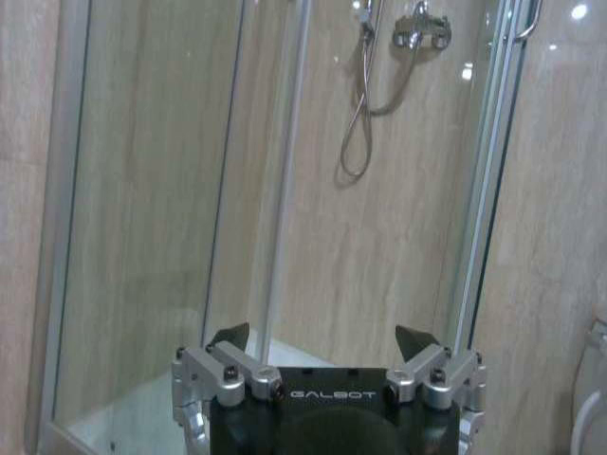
[request] Work out how far point <558, 171> is from the camera's viewpoint.
[reply] The camera sees point <558, 171> at a depth of 999 millimeters.
[request] Say the depth of point <397, 23>.
[reply] In camera coordinates, point <397, 23> has a depth of 1117 millimeters.
[request] Range to point <246, 288>?
[reply] From the look of it, point <246, 288> is 1305 millimeters from the camera.
[request] depth check: point <139, 192> vs point <355, 342>, which is farther
[reply] Of the two, point <139, 192> and point <355, 342>, the farther is point <355, 342>.
[request] So how far away from us is point <471, 171> in this picture?
[reply] The distance between the lens and point <471, 171> is 786 millimeters.
[request] Looking at this photo, what's the depth of point <494, 336>?
[reply] The camera sees point <494, 336> at a depth of 1053 millimeters.
[request] Give an estimate of the distance between point <139, 192> and point <246, 288>.
[reply] A string stretched from point <139, 192> to point <246, 288> would measure 641 millimeters.
